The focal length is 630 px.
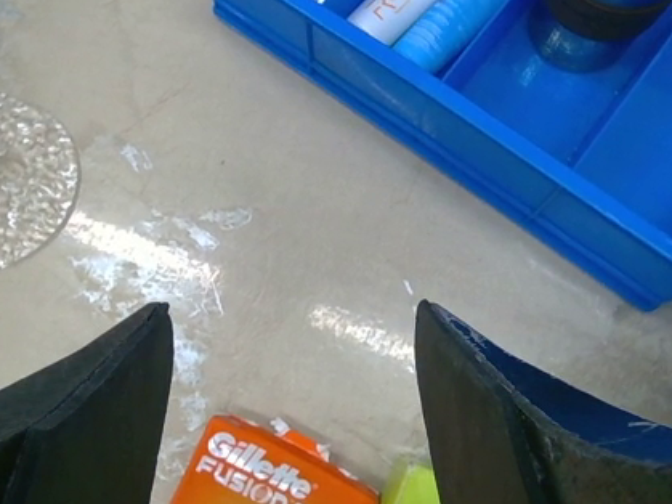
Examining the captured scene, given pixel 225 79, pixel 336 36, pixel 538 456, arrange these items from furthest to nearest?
pixel 225 79 > pixel 336 36 > pixel 538 456

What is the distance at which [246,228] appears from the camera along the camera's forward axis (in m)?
0.39

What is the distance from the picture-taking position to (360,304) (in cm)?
37.6

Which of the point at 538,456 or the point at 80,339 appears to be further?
the point at 80,339

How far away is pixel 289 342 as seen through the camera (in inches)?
14.62

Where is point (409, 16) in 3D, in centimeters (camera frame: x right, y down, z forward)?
(4.5, -14.4, 38.7)

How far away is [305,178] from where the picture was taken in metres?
0.40

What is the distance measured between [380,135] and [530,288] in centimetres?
13.0

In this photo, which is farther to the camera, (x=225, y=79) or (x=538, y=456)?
(x=225, y=79)

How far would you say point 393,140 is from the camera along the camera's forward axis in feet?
1.31

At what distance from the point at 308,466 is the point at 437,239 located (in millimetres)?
151

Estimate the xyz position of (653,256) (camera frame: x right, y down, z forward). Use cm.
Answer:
(15.3, 0.2, 31.3)

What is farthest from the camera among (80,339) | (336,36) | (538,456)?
(80,339)

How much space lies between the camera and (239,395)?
1.195ft

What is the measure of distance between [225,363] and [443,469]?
0.26 meters

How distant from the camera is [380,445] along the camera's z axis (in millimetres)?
357

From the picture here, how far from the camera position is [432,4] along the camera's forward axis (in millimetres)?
395

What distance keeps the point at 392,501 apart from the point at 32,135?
31.6cm

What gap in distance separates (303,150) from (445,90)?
11.4cm

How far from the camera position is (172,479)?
0.35 meters

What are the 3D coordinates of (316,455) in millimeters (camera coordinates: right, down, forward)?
(-11, 109, 341)

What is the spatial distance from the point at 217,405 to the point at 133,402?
26.1 centimetres

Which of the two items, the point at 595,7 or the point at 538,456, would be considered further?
the point at 595,7
